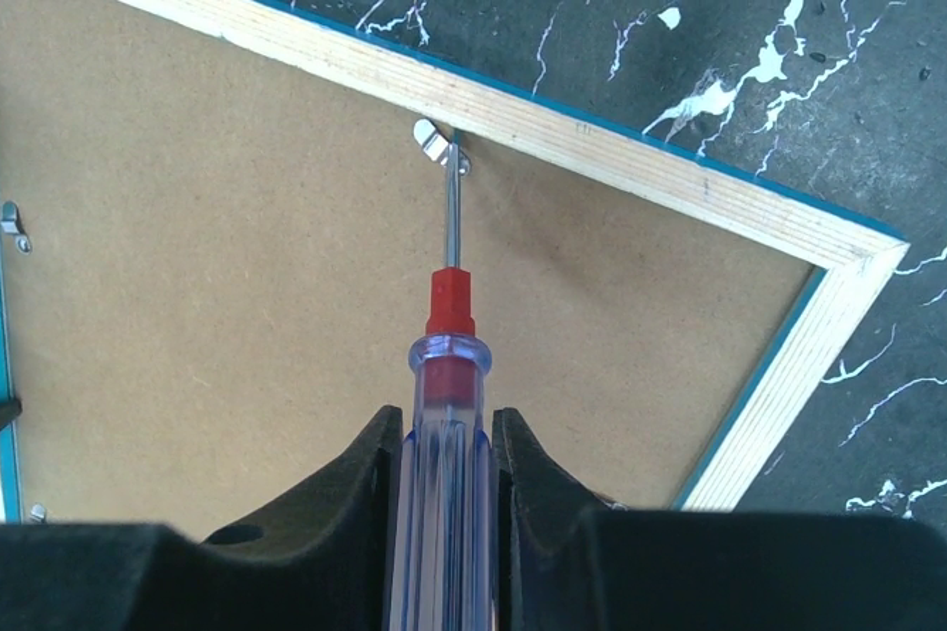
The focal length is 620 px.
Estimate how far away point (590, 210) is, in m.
0.19
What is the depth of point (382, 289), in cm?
22.5
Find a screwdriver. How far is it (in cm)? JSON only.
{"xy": [441, 610], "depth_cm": 11.2}
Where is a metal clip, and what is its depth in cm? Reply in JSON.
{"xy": [10, 216], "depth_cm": 25.8}
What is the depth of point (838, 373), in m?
0.20
